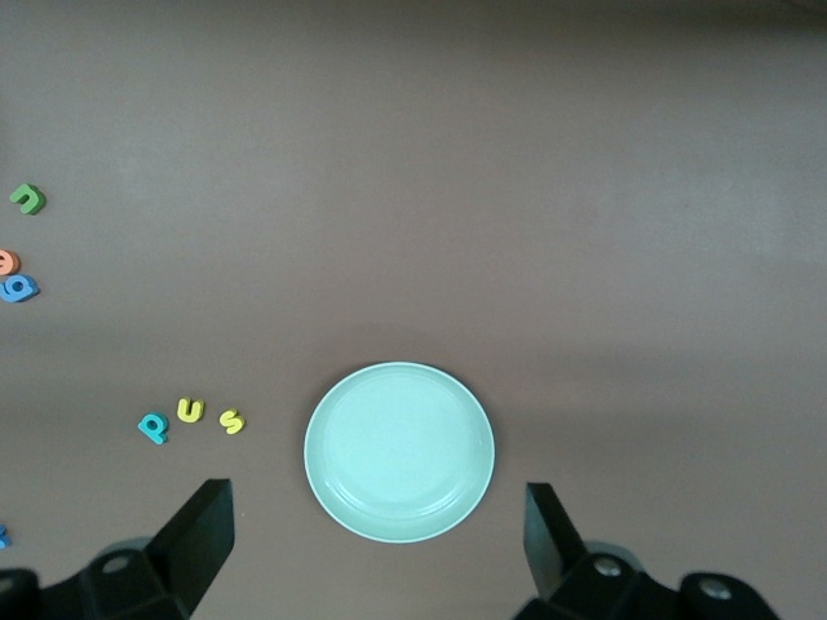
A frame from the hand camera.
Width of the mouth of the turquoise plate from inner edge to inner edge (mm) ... 187
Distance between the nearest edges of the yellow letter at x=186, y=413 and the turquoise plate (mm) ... 115
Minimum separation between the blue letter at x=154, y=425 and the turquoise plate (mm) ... 150
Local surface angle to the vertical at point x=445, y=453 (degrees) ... 86
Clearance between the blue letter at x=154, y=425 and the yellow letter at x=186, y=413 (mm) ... 15
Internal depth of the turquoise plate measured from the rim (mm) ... 18
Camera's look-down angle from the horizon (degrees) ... 83
